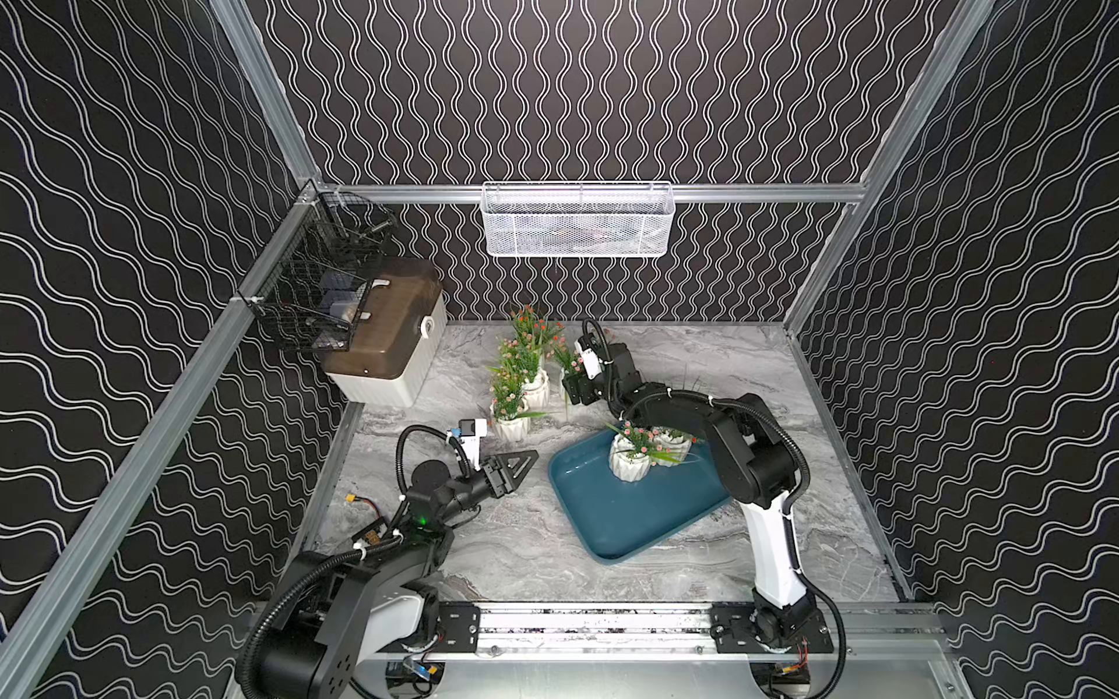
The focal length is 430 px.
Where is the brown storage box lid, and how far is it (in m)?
(408, 288), 1.011 m
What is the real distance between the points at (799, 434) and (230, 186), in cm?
121.9
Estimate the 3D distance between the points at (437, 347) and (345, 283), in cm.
29.5
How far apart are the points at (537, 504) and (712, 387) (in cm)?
52.4
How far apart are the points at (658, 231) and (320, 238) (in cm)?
76.8
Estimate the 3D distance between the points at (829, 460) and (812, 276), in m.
0.472
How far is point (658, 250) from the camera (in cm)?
92.9
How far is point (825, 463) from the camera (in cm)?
96.1
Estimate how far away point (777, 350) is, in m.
1.170
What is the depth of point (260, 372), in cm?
78.9
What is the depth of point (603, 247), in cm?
91.9
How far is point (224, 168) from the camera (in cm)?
70.3
